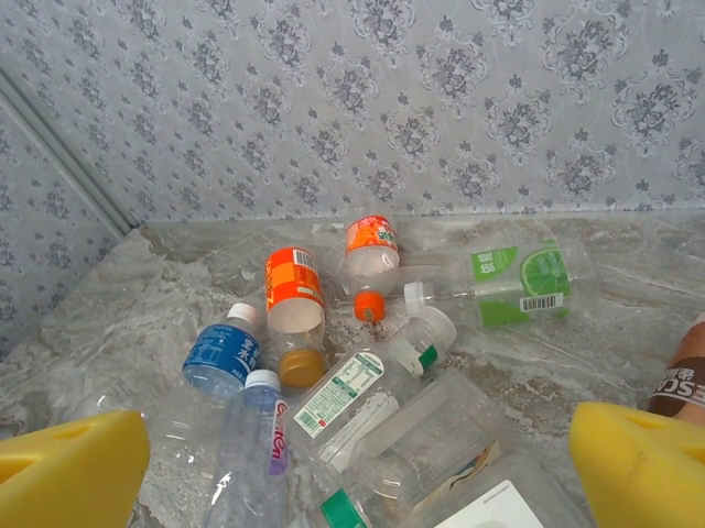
what is distance of the white label at (364, 369) to the camera

I'd estimate 33.3 cm.

